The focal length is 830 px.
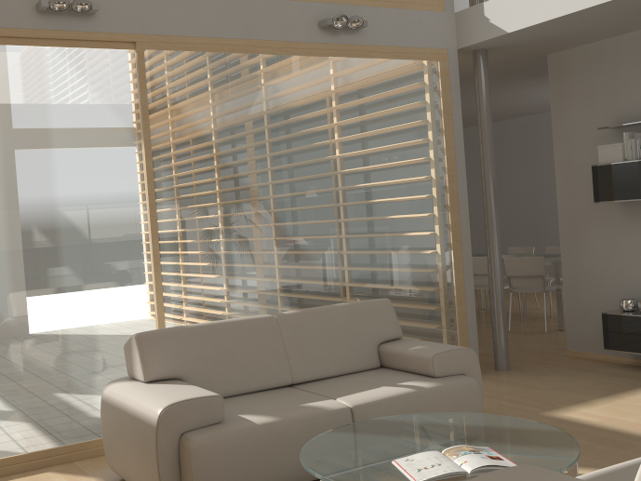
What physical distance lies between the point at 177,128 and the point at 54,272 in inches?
49.3

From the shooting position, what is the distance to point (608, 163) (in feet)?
21.8

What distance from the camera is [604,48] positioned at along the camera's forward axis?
22.8 feet

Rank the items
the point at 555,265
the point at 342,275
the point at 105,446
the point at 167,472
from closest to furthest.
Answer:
the point at 167,472
the point at 105,446
the point at 342,275
the point at 555,265

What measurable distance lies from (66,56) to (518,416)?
12.3ft

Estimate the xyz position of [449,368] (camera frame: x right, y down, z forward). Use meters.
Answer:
(0.76, 0.75, 4.89)

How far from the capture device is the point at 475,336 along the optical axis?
690 cm

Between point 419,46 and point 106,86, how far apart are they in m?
2.61

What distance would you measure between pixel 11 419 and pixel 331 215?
104 inches

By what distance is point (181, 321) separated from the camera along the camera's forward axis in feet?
18.1

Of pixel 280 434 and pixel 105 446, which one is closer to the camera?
pixel 280 434

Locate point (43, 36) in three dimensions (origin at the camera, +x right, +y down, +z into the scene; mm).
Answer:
(-1722, -1265, 5046)

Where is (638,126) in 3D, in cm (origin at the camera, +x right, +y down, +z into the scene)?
(256, -91, 674)

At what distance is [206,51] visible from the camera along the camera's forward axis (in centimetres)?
564

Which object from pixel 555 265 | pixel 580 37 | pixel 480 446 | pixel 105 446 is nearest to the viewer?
pixel 480 446

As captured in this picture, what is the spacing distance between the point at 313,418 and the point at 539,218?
925cm

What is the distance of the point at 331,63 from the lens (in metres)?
6.18

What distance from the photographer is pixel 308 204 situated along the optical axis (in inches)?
239

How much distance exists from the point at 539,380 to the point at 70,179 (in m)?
3.87

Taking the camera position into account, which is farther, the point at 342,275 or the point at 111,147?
the point at 342,275

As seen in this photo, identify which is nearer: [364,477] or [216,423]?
[364,477]

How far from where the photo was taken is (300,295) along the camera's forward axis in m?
6.02

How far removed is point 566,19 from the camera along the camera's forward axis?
6.02 metres
